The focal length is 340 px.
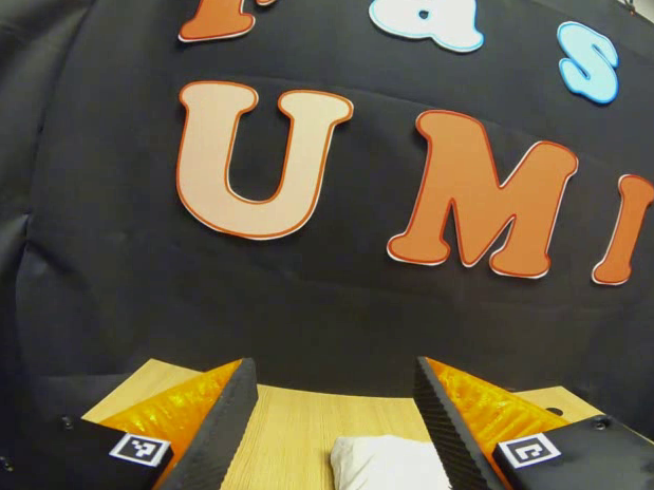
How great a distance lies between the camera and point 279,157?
0.382m

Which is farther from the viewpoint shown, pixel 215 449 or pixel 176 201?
pixel 176 201

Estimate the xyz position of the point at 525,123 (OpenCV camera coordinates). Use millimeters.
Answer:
(272, -184, 376)

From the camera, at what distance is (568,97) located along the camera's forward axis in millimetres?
366

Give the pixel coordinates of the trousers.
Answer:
(391, 486)

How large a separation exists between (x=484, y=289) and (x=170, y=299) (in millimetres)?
431

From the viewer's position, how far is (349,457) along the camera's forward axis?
0.351 metres

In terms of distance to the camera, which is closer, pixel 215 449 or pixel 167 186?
pixel 215 449

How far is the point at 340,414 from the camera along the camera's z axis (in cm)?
46.4

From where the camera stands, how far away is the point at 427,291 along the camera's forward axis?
1.414ft

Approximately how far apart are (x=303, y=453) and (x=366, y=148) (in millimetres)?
461

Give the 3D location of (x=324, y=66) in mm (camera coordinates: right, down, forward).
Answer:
(-4, -244, 355)

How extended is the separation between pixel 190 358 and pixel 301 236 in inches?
10.75

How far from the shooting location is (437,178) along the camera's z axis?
15.43 inches

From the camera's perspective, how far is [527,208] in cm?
40.0

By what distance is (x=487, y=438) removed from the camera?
79 millimetres

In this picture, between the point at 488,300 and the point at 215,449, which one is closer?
the point at 215,449

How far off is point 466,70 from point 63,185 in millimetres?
580
